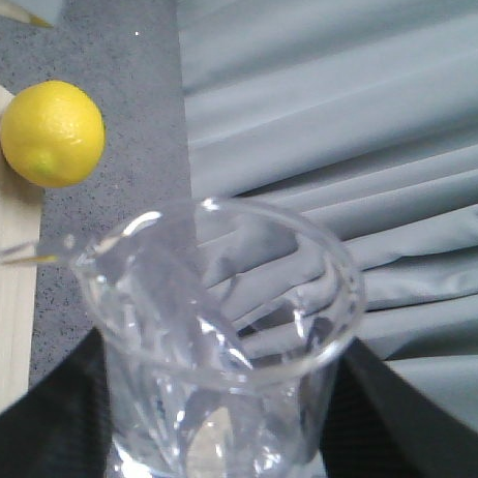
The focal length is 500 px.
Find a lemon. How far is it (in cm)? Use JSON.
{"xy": [52, 126], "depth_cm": 30.9}
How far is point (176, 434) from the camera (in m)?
0.086
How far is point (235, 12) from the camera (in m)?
0.772
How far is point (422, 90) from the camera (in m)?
0.622
